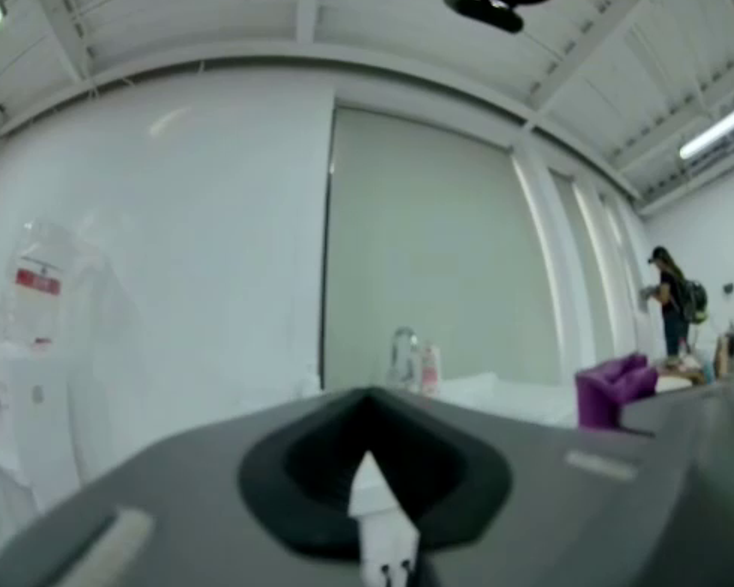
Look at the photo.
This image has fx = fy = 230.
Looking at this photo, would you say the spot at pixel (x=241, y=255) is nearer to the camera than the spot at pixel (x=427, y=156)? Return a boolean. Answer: True
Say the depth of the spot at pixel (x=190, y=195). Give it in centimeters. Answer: 78 centimeters
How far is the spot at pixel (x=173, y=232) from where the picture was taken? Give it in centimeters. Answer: 73 centimeters
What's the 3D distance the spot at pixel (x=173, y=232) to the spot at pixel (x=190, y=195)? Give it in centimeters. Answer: 19 centimeters
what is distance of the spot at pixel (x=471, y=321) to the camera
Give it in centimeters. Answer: 115 centimeters
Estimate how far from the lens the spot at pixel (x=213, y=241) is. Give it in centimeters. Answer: 77 centimeters
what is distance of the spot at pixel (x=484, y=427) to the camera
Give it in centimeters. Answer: 7 centimeters
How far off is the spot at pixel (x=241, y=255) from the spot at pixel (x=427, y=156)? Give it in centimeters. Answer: 130 centimeters
